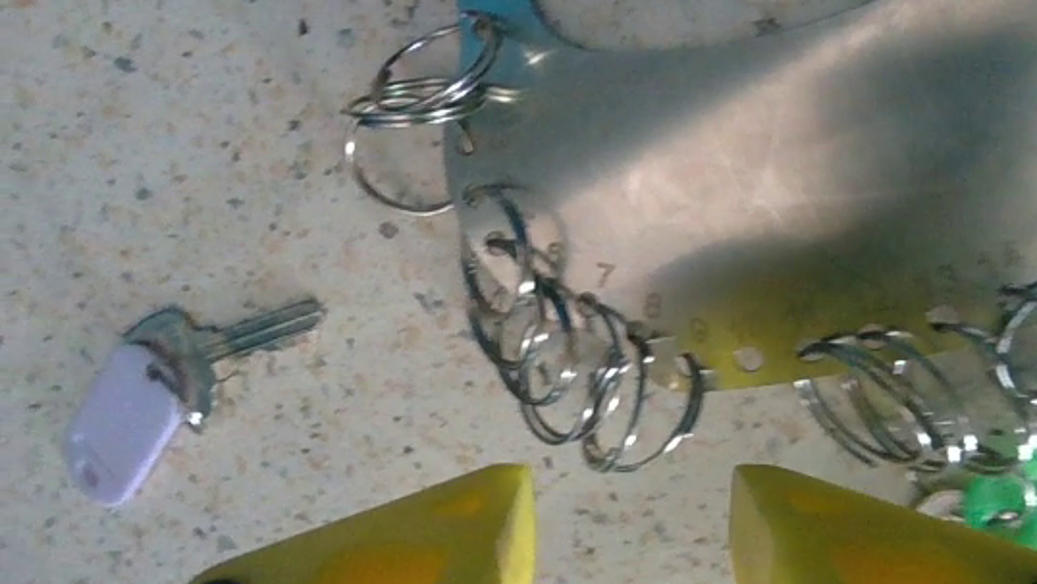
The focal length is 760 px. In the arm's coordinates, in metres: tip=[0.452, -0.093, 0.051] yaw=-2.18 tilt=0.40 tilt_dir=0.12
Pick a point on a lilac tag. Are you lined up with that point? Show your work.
Lilac tag: pixel (120, 426)
Going straight down, the gripper lands at: (688, 389)
Offset right in the image ≈ -0.128 m
Offset up in the image ≈ -0.021 m
Image right, in the arm's axes = (cos(yaw), sin(yaw)) = (cos(-2.18), sin(-2.18)) = (-0.572, -0.820)
Image up, in the arm's axes = (-sin(yaw), cos(yaw)) = (0.820, -0.572)
Move = offset right × image right + offset up × image up = -0.128 × (-0.572, -0.820) + (-0.021) × (0.820, -0.572) = (0.056, 0.117) m
New position = tip + move = (0.452, -0.093) + (0.056, 0.117) = (0.508, 0.024) m
Distance to move = √(0.056² + 0.117²) = 0.130 m
Lined up (within 0.02 m)? 0.130 ≥ 0.02, so no
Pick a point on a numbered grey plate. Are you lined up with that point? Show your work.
Numbered grey plate: pixel (829, 193)
Going straight down, the gripper lands at: (688, 389)
Offset right in the image ≈ 0.022 m
Offset up in the image ≈ 0.035 m
Image right, in the arm's axes = (cos(yaw), sin(yaw)) = (cos(-2.18), sin(-2.18)) = (-0.572, -0.820)
Image up, in the arm's axes = (-sin(yaw), cos(yaw)) = (0.820, -0.572)
Move = offset right × image right + offset up × image up = 0.022 × (-0.572, -0.820) + 0.035 × (0.820, -0.572) = (0.016, -0.038) m
New position = tip + move = (0.452, -0.093) + (0.016, -0.038) = (0.468, -0.131) m
Distance to move = √(0.016² + (-0.038)²) = 0.041 m
Lined up (within 0.02 m)? 0.041 ≥ 0.02, so no
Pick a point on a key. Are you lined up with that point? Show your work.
Key: pixel (251, 328)
Going straight down, the gripper lands at: (688, 389)
Offset right in the image ≈ -0.091 m
Offset up in the image ≈ 0.004 m
Image right, in the arm's axes = (cos(yaw), sin(yaw)) = (cos(-2.18), sin(-2.18)) = (-0.572, -0.820)
Image up, in the arm's axes = (-sin(yaw), cos(yaw)) = (0.820, -0.572)
Move = offset right × image right + offset up × image up = -0.091 × (-0.572, -0.820) + 0.004 × (0.820, -0.572) = (0.055, 0.072) m
New position = tip + move = (0.452, -0.093) + (0.055, 0.072) = (0.507, -0.021) m
Distance to move = √(0.055² + 0.072²) = 0.091 m
Lined up (within 0.02 m)? 0.091 ≥ 0.02, so no
